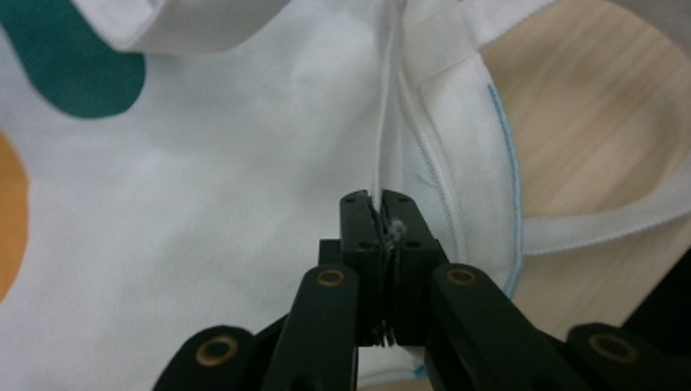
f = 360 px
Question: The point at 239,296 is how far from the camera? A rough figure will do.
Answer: Roughly 17 centimeters.

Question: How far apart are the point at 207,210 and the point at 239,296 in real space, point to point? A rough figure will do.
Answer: The distance is about 5 centimeters.

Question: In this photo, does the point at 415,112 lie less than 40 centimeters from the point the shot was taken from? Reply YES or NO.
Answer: YES

